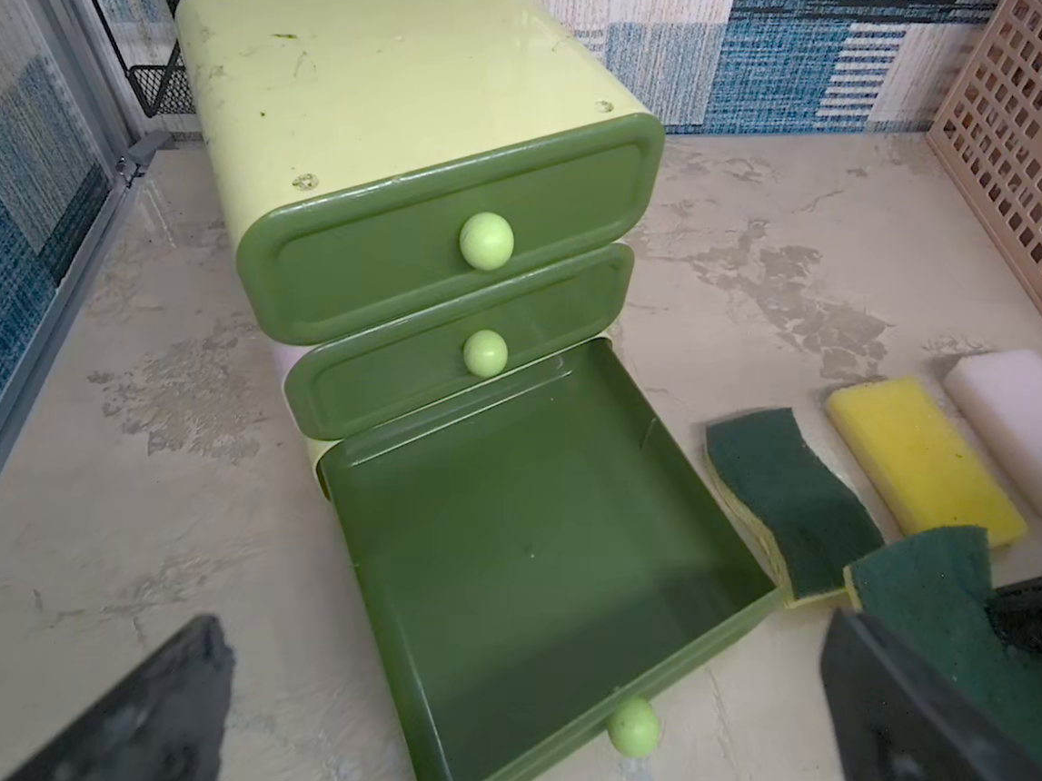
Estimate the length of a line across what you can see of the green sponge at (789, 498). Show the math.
Real span ≈ 6.4 cm
Edges: (746, 526), (831, 473)
Span in pixels = √((831 - 746)² + (526 - 473)²) = 100 px
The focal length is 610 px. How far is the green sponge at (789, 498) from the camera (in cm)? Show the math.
Depth = focal length × real span / span in pixels = 610 × 6.4 / 100 = 39.0 cm
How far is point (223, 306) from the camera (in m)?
0.49
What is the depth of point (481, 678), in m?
0.32
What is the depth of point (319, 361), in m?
0.30
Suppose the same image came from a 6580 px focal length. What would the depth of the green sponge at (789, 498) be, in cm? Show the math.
Depth = focal length × real span / span in pixels = 6580 × 6.4 / 100 = 421.1 cm
